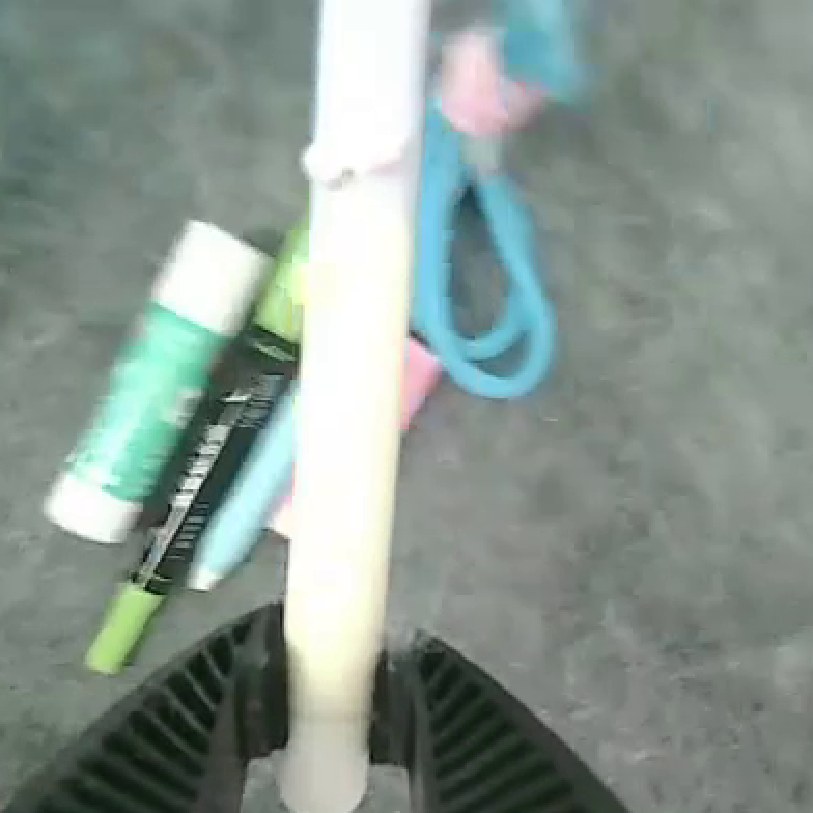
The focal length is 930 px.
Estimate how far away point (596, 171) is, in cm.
24.6
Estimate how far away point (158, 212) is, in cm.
23.8
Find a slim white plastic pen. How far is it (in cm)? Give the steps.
Position in the image: (357, 372)
Edges: (298, 404), (399, 412)
Apparent size = sqrt((399 - 298)**2 + (412 - 404)**2) = 101 px
Actual size ~ 1.4 cm
Depth = focal length * actual size / apparent size = 930 * 1.4 / 101 = 12.9 cm
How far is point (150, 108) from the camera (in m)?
0.23
